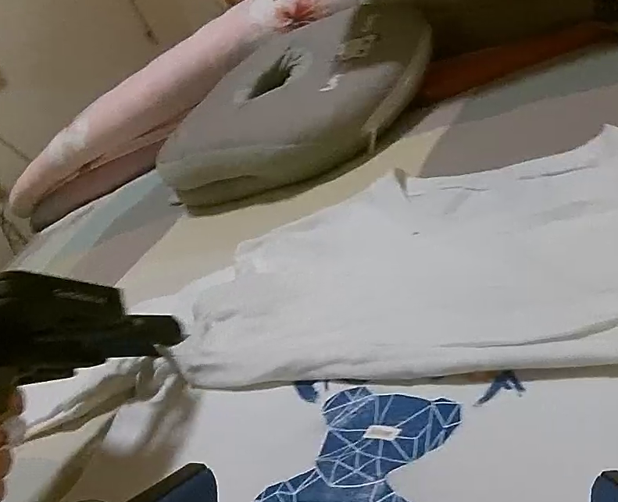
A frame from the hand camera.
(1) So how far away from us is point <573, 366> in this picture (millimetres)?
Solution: 195 millimetres.
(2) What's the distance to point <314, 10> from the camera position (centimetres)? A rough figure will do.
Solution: 73 centimetres.
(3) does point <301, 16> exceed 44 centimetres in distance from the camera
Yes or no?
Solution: Yes.
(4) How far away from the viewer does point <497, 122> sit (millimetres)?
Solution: 447 millimetres.
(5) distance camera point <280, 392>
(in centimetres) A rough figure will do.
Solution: 28 centimetres.
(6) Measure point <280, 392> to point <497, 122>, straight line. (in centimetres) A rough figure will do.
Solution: 29 centimetres.
